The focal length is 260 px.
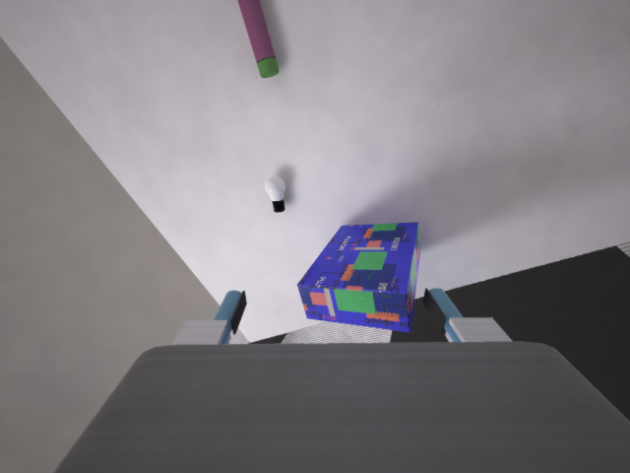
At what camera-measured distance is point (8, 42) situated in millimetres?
322

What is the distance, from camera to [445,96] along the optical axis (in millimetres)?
175

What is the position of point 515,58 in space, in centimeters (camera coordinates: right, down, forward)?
(11.9, -10.6, 15.4)

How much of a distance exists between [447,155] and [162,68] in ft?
0.896

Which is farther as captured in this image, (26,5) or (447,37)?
(26,5)

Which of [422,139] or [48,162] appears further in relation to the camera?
[48,162]

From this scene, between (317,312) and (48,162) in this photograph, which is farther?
(48,162)

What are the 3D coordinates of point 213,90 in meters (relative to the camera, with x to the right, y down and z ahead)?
(-0.095, -0.136, 0.241)

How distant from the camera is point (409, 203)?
8.50 inches

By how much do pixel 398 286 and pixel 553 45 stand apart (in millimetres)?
161

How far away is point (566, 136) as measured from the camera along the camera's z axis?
160mm

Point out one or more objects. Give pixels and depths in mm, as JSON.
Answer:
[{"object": "marker", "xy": [259, 37], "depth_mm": 191}, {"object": "box", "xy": [365, 277], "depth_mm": 162}, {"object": "bulb", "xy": [276, 192], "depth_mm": 243}]

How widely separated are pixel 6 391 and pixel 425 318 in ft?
2.845

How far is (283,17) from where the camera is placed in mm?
192

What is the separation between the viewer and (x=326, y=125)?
0.704 feet

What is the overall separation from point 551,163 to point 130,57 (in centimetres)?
37.7

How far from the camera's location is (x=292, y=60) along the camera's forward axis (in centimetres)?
20.3

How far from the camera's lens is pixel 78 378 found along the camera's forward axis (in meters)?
0.459
